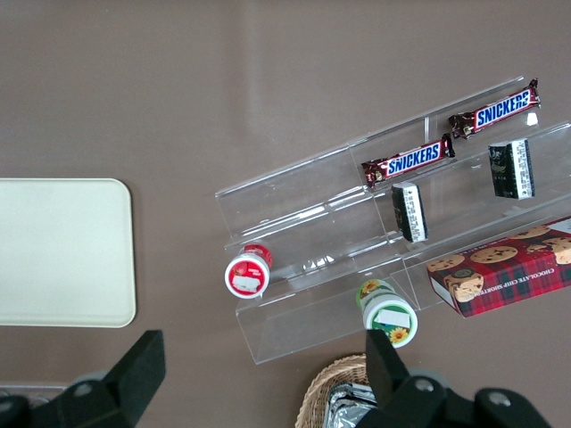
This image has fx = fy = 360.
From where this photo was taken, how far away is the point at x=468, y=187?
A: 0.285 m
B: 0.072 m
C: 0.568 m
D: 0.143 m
C

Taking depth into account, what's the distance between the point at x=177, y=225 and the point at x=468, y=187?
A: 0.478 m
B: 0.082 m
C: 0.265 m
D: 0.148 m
A

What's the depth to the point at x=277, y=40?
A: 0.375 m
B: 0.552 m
B

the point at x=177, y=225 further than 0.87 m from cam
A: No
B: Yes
A

